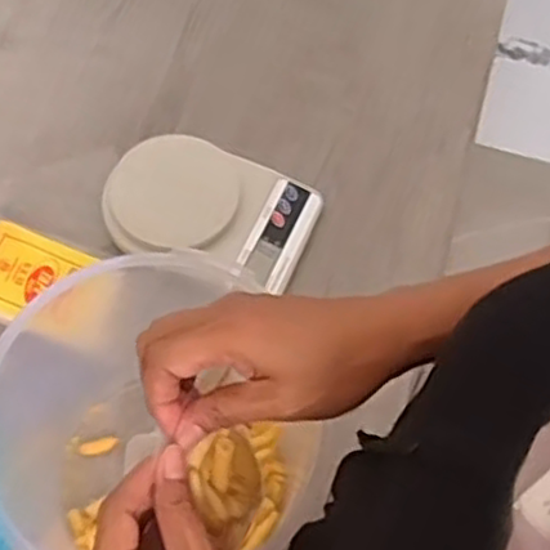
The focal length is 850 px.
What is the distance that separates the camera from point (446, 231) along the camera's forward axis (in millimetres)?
831

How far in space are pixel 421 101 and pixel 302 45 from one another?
0.130 m

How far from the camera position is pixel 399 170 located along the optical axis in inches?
32.33

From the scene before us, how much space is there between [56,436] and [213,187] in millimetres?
252

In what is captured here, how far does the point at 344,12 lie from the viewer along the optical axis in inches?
34.47

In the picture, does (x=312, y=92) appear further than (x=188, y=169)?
Yes

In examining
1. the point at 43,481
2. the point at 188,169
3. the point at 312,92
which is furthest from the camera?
the point at 312,92

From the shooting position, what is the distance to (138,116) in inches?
31.50

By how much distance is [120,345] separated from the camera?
72.0 centimetres

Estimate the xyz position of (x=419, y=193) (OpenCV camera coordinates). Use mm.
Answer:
(135, -78, 823)

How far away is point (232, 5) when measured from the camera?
0.849 m

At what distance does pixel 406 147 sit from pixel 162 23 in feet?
0.882

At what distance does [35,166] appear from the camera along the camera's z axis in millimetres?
784

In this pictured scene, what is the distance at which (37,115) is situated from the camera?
791 mm

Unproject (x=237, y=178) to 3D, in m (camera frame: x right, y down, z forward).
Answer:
(-0.035, -0.087, 0.760)

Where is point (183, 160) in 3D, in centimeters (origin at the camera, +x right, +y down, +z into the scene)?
(-8.3, -10.3, 75.4)

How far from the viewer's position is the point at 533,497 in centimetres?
25.5

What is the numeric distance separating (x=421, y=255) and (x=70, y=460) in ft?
1.223

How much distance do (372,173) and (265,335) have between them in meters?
0.439

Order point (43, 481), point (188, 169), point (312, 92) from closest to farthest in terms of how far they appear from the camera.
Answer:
point (43, 481) < point (188, 169) < point (312, 92)

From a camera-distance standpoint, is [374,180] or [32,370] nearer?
[32,370]

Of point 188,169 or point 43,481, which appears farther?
point 188,169

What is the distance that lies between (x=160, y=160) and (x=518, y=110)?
88.8 centimetres
